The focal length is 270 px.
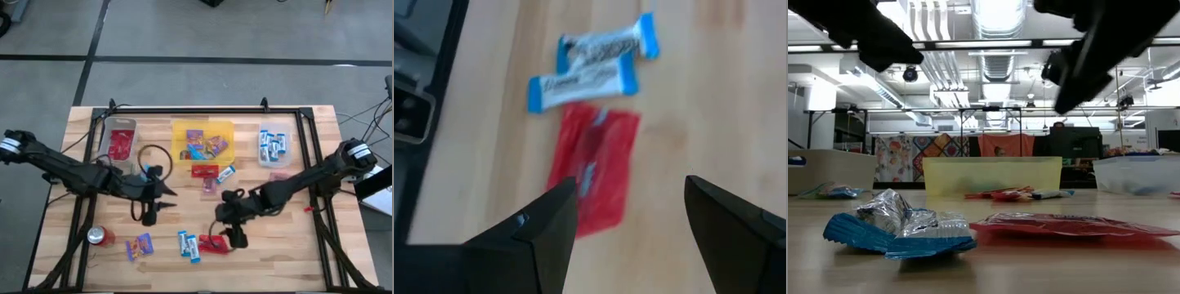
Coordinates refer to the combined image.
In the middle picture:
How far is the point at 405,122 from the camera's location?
0.233 m

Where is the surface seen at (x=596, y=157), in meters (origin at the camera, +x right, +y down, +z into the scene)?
(0.005, 0.008, 0.205)

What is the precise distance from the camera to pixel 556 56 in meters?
0.242

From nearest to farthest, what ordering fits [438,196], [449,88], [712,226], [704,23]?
1. [712,226]
2. [704,23]
3. [438,196]
4. [449,88]

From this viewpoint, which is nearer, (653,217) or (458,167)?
(653,217)

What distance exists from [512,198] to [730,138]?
0.178 m

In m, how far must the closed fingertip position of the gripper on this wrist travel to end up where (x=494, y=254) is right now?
0.072

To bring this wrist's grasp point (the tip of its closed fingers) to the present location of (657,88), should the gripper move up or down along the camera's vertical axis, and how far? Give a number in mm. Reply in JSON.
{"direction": "up", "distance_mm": 65}

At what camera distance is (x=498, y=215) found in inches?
8.87

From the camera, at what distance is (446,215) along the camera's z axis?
0.239 m

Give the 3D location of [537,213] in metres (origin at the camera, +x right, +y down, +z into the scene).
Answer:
(-0.014, 0.018, 0.074)

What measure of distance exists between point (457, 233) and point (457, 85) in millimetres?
139

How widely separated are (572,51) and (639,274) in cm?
18.2

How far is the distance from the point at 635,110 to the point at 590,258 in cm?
11.8

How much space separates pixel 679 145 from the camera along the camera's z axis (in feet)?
0.646

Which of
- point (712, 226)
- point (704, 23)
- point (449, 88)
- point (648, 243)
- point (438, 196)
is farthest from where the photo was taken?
point (449, 88)

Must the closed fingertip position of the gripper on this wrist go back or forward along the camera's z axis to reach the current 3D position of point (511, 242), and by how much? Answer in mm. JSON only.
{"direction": "back", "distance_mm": 48}

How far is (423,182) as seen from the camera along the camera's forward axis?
0.253 meters

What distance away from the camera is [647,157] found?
0.202m

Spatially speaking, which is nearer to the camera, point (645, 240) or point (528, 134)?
point (645, 240)

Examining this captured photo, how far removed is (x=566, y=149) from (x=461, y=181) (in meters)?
0.102

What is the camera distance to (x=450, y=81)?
0.897ft

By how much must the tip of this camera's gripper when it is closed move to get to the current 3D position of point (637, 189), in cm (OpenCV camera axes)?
(1.6, 1.4, 9.0)

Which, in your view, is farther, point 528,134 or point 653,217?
point 528,134

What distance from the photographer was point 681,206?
0.187 metres

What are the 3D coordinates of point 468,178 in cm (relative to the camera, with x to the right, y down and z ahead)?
(-10.5, 2.7, 24.2)

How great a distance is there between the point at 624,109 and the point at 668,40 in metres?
0.071
